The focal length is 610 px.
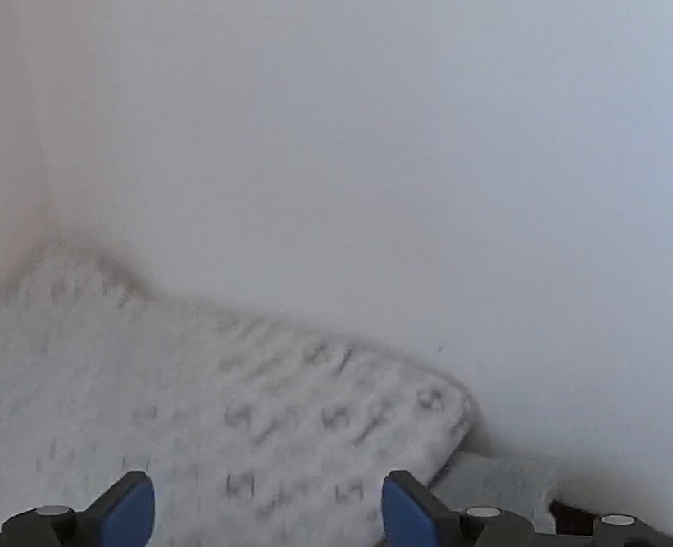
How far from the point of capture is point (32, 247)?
30.9 centimetres

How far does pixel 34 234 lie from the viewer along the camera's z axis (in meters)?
0.310

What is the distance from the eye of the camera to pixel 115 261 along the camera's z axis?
28.9 cm

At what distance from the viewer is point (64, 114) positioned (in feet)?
0.921

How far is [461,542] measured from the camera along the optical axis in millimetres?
91

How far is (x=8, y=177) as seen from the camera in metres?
0.293
